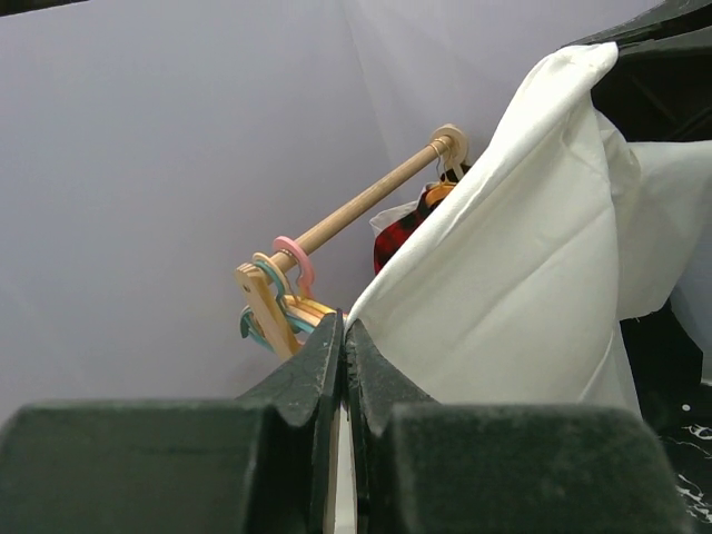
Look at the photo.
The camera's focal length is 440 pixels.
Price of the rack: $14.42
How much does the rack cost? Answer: The rack costs $14.42.
From the camera's point of view, which is nearer: the cloth at pixel (523,279) or pixel (364,364)? Answer: Pixel (364,364).
How much further from the camera does pixel (689,398) appear to be than pixel (516,171) in inches? Roughly is fine. Don't use digits. Answer: Twenty-five inches.
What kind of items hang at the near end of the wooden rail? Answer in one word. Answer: Hangers
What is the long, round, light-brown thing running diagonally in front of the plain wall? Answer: A wooden clothes rail
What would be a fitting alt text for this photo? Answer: A gripper's view of white fabric held up beside a small wooden clothes rack with hangers.
Estimate how far from the lens pixel (437,130) is. Answer in inches. Roughly is fine. Don't use digits. Answer: Thirty-four inches.
How much distance separates the camera from pixel (601,170) in inches? Roughly is fine. Don't use digits. Answer: Eight inches.
